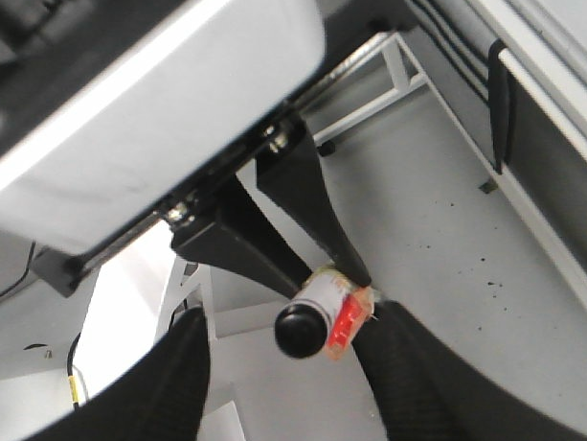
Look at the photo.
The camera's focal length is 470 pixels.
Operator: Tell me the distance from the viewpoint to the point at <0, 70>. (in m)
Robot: 0.086 m
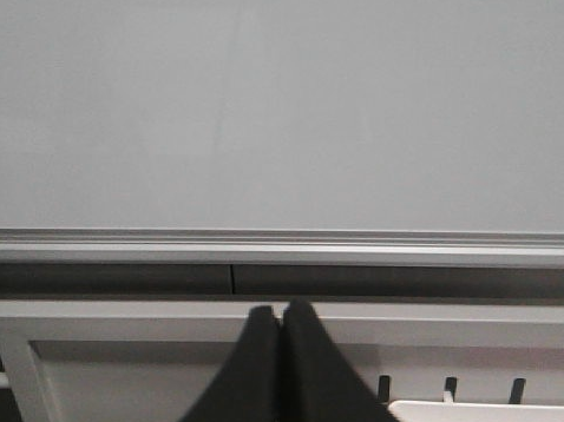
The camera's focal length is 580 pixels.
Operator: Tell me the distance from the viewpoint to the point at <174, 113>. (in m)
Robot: 0.276 m
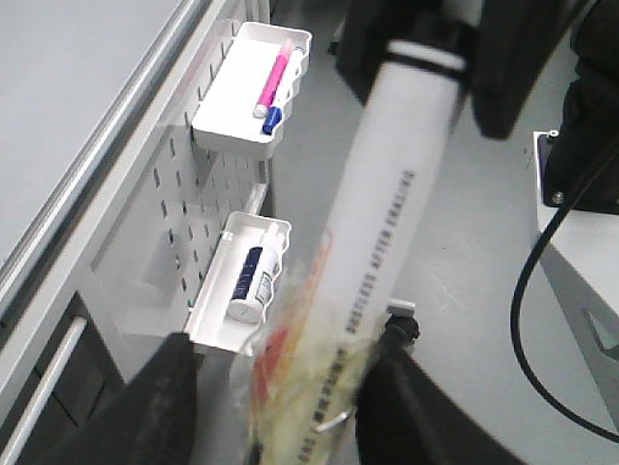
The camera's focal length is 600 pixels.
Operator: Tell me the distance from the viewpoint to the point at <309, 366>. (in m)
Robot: 0.105 m
